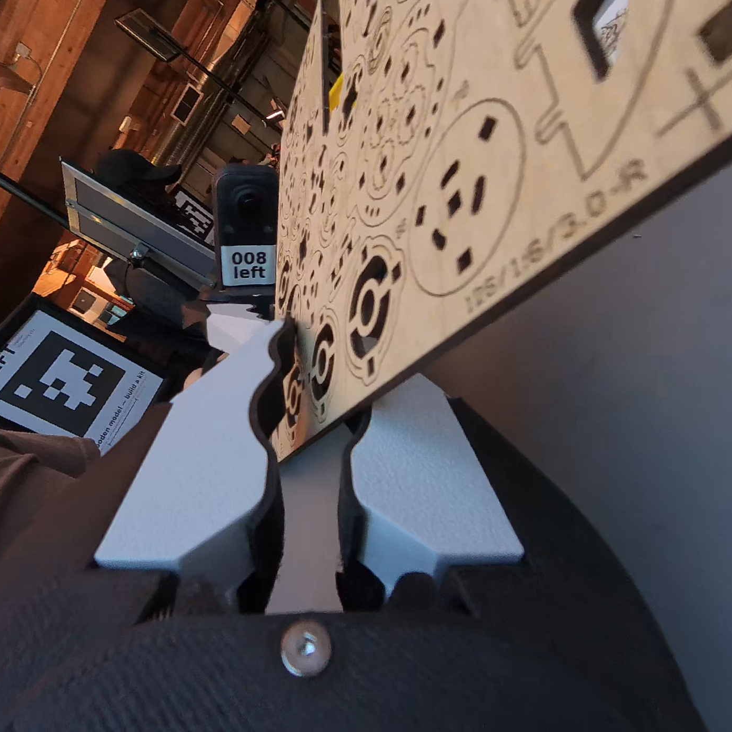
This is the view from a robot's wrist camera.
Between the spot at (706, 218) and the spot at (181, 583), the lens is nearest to the spot at (181, 583).
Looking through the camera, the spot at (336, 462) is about 23 centimeters away.
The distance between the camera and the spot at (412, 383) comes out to 10 centimeters.
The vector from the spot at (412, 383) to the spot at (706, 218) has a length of 11 centimeters.
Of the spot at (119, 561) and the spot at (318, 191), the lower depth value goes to the spot at (119, 561).
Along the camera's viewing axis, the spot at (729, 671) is 9 centimeters out.
